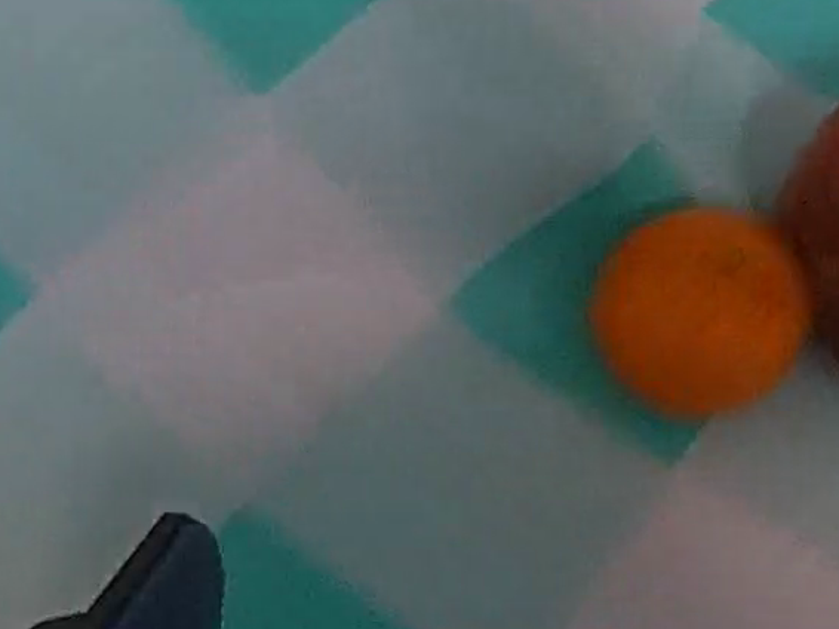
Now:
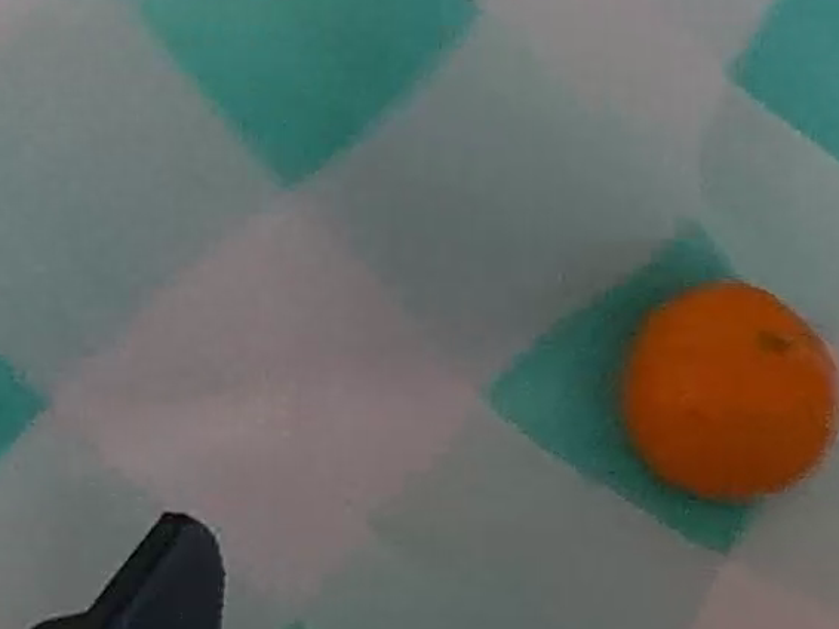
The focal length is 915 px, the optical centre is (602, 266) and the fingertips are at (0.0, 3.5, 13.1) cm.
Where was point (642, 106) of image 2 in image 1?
[616, 32]
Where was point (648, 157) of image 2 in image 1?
[620, 81]
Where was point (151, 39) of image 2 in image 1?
out of view
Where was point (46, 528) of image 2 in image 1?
[26, 405]
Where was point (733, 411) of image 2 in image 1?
[697, 333]
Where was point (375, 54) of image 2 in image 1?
out of view
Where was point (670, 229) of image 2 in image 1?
[640, 148]
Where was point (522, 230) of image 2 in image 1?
[490, 145]
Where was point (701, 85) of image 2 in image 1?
[675, 14]
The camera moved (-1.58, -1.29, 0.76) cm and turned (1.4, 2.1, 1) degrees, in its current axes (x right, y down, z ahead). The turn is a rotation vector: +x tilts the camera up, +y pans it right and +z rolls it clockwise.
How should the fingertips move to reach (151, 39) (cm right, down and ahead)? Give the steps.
Match in image 1: out of view, so can't triangulate
Depth ≈ 13.1 cm
Right of the camera ≈ -7.2 cm
Down from the camera ≈ -3.6 cm
From the fingertips = (right, down, depth) - fingertips = (-7.2, -3.6, 13.1) - (0.0, 3.5, 13.1) = (-7.2, -7.1, 0.0) cm
Would closing now pinch that exact spot? no
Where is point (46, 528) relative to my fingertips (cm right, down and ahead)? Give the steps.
Match in image 1: (26, 405)
Lens distortion: too large to triangulate
Depth ≈ 13.7 cm
Right of the camera ≈ -10.0 cm
Down from the camera ≈ 4.7 cm
From the fingertips = (right, down, depth) - fingertips = (-10.0, 4.7, 13.7) - (0.0, 3.5, 13.1) = (-10.0, 1.2, 0.6) cm
Would closing now pinch that exact spot? no
